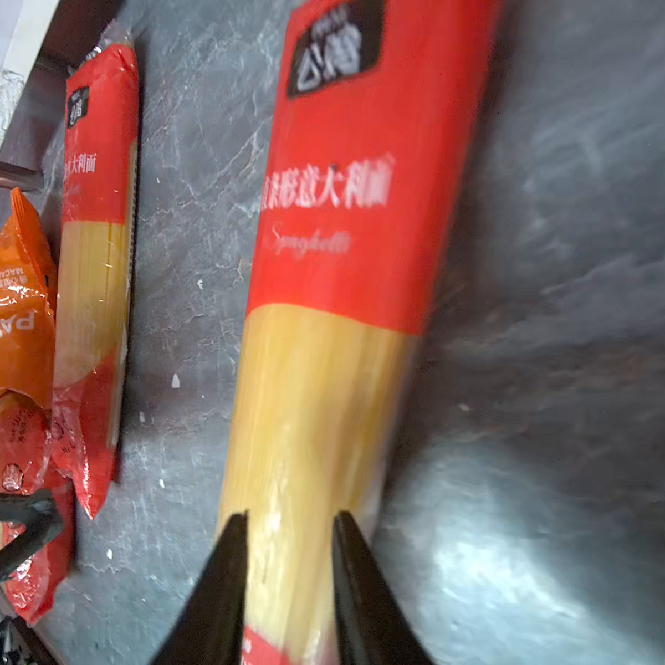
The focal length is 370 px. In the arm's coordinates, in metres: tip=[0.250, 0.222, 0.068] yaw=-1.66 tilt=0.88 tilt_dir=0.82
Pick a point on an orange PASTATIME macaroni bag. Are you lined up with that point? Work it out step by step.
Orange PASTATIME macaroni bag: at (4, 306)
Where the gripper would land if it went straight down: (344, 500)
Gap right in the picture ~ -0.347 m
Gap up in the picture ~ 0.073 m
Picture right, in the arm's axes = (cos(yaw), sin(yaw)) = (cos(-1.66), sin(-1.66)) = (-0.089, -0.996)
Picture up, in the arm's axes = (-sin(yaw), cos(yaw)) = (0.996, -0.089)
Move = gap right * picture right + gap up * picture up = -0.347 * (-0.089, -0.996) + 0.073 * (0.996, -0.089) = (0.104, 0.339) m
Target = tip + move = (0.250, 0.222) + (0.104, 0.339) = (0.354, 0.561) m
Length of the move = sqrt(0.104**2 + 0.339**2) = 0.355 m
Lined up (within 0.02 m)? 0.355 >= 0.02, so no
